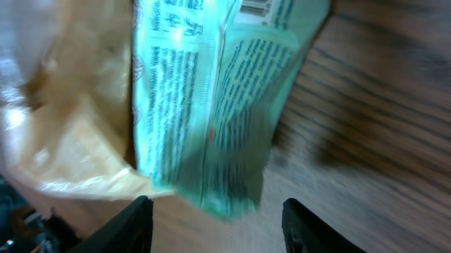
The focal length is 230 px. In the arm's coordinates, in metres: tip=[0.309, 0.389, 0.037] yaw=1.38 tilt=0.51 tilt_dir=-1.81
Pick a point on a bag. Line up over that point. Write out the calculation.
Bag: pixel (220, 49)
Spot straight below the gripper: (225, 205)
Error right in the image ≈ -0.008 m
Error up in the image ≈ 0.062 m
Image right, in the arm's axes = (cos(yaw), sin(yaw)) = (cos(1.38), sin(1.38)) = (0.190, 0.982)
Image up, in the arm's axes = (-sin(yaw), cos(yaw)) = (-0.982, 0.190)
Move = error right × image right + error up × image up = -0.008 × (0.190, 0.982) + 0.062 × (-0.982, 0.190) = (-0.062, 0.004) m
Goal = tip + move = (0.309, 0.389) + (-0.062, 0.004) = (0.247, 0.393) m
Distance to move = √((-0.062)² + 0.004²) = 0.062 m
Lined up to begin with (within 0.02 m)? 0.062 ≥ 0.02, so no
